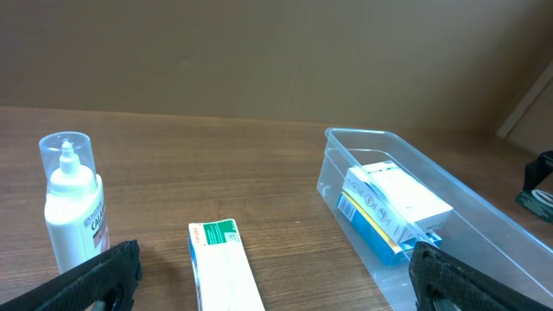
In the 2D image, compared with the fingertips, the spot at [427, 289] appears lower.
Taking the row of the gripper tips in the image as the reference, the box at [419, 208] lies above it.
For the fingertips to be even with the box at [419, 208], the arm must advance 7.6 in.
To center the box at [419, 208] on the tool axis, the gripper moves 6.5 in right and 4.9 in down.
